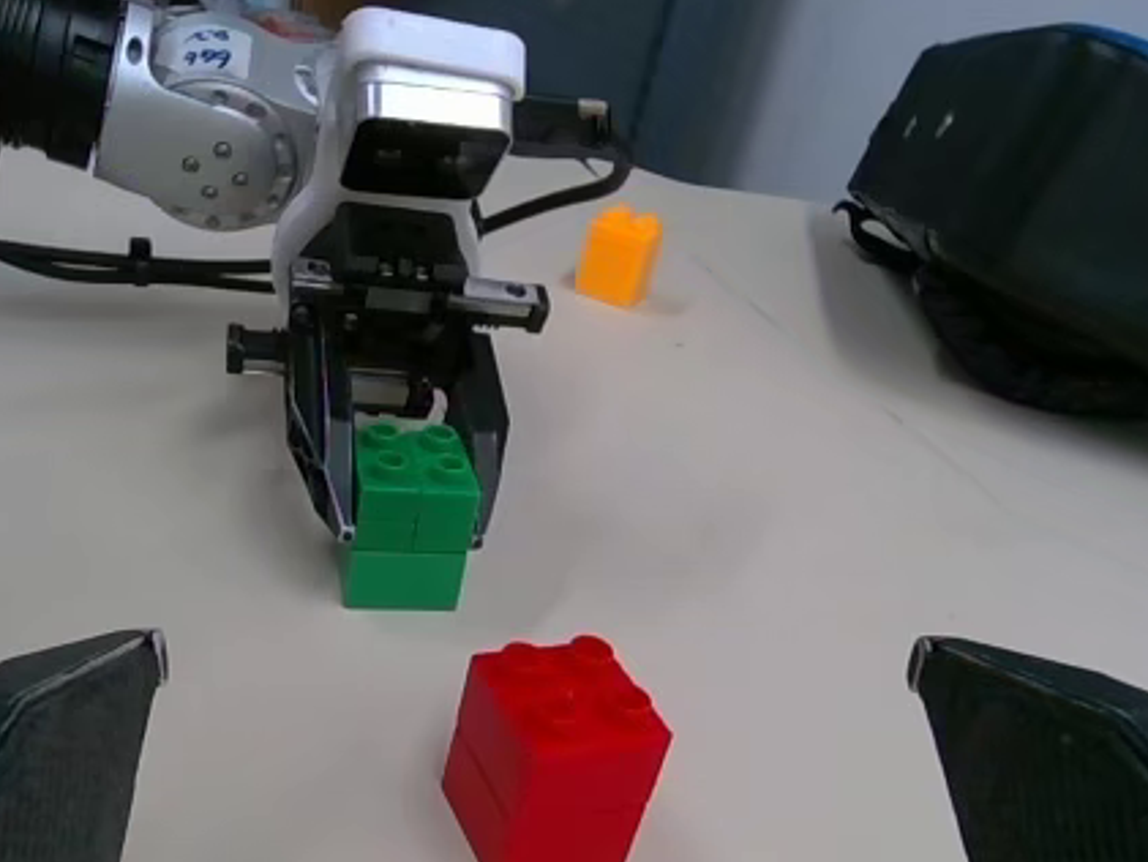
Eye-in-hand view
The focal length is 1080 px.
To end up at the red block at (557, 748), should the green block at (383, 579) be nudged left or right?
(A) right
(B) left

A

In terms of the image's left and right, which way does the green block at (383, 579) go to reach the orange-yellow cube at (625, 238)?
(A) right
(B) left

A

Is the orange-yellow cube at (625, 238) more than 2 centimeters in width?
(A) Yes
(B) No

A

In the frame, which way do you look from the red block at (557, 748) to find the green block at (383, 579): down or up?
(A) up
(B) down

A

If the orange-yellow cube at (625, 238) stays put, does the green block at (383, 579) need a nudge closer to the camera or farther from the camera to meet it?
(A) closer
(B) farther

B

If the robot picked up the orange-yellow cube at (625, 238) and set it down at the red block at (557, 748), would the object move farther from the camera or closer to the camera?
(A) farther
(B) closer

B

